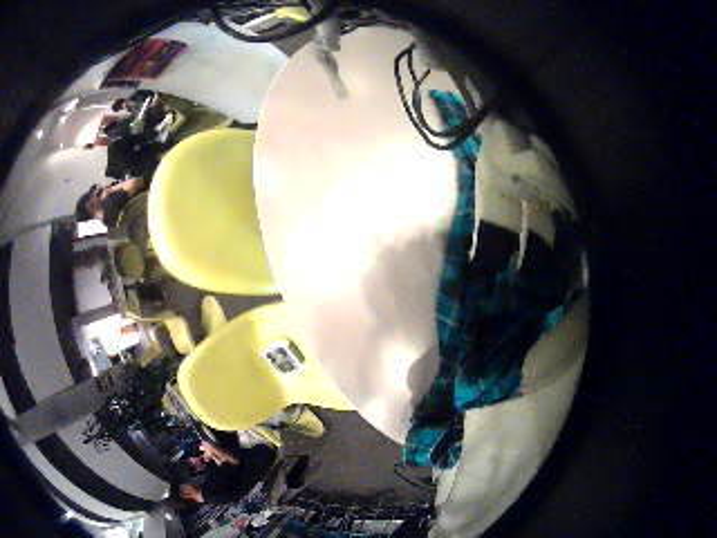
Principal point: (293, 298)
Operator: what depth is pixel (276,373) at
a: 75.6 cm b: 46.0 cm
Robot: a
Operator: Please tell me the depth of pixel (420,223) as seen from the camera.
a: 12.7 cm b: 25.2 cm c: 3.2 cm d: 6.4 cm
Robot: a
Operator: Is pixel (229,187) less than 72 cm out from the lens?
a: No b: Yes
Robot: b
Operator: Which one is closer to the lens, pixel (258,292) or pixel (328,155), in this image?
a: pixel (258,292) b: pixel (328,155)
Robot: b
